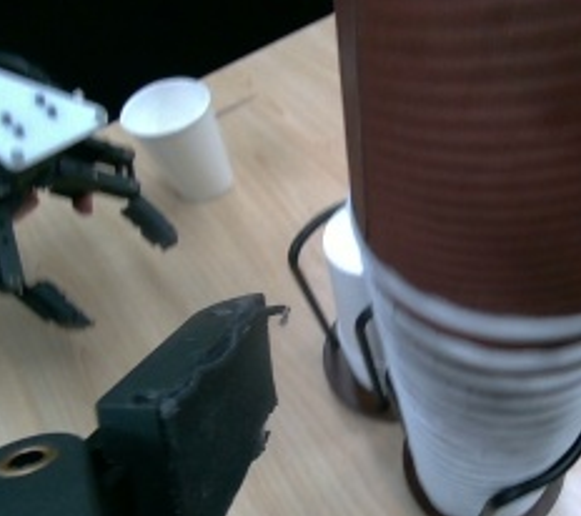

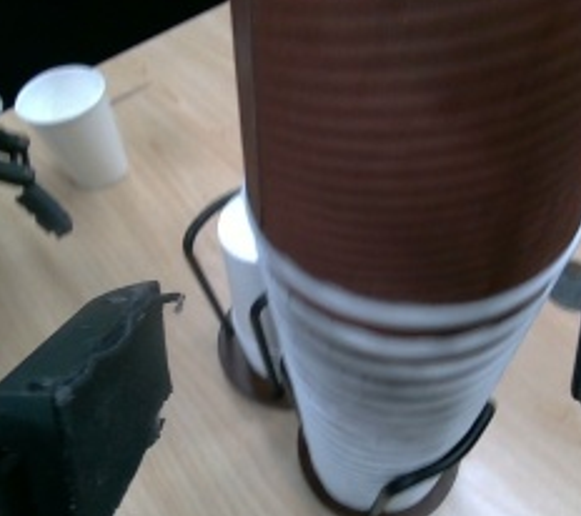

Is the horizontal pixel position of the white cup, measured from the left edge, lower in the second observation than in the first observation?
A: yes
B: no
A

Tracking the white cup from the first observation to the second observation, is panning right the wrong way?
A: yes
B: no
A

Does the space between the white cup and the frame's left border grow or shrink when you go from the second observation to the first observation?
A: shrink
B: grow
B

